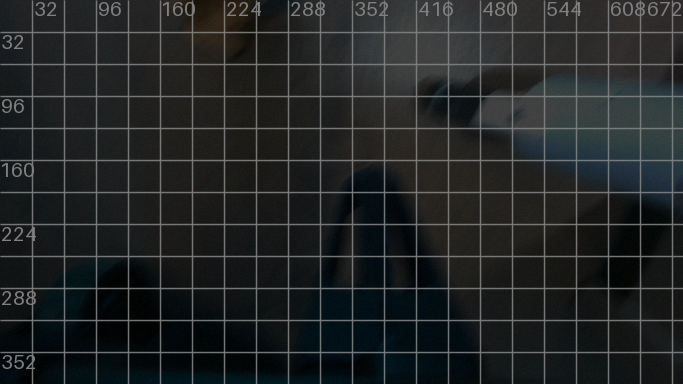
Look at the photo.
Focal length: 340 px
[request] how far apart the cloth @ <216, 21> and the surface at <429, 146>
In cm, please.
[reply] About 26.1 cm.
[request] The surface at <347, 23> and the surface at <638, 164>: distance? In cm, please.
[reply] About 28.8 cm.
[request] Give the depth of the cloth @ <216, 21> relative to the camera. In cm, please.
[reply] About 31.3 cm.
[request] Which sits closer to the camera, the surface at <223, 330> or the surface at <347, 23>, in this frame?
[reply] The surface at <347, 23>.
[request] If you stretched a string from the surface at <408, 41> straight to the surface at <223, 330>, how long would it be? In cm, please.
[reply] About 47.8 cm.
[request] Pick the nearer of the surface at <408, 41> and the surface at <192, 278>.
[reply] The surface at <408, 41>.
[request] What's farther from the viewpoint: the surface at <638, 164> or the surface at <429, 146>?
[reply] The surface at <429, 146>.
